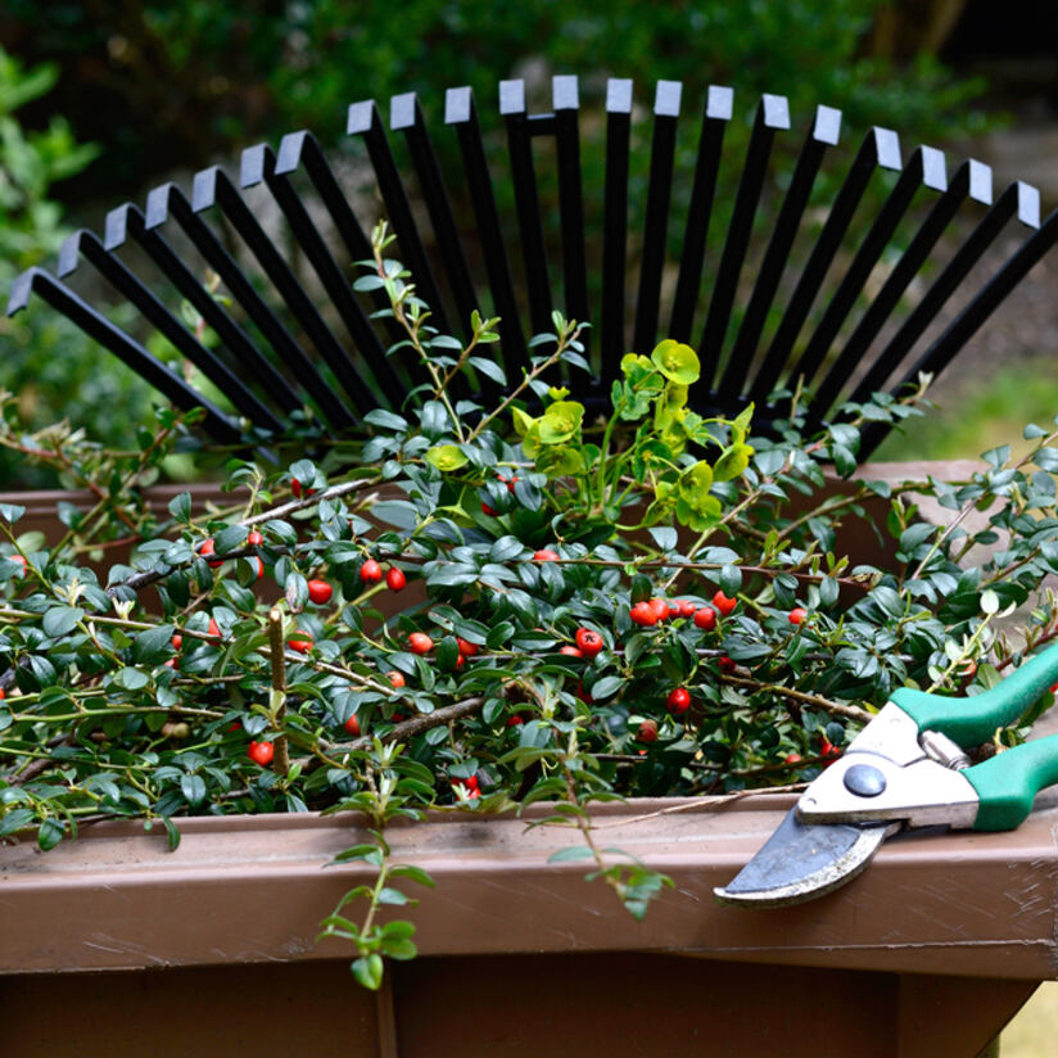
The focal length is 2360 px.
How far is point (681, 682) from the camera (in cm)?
92.7
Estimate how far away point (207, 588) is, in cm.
94.3
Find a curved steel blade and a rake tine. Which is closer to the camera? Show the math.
Curved steel blade: at (805, 862), depth ≈ 82.4 cm
Rake tine: at (572, 204), depth ≈ 111.7 cm
Depths: 82.4 < 111.7
Closer: curved steel blade
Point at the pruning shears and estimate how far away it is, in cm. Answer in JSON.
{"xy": [943, 772], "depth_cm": 85.7}
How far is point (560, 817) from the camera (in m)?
0.842
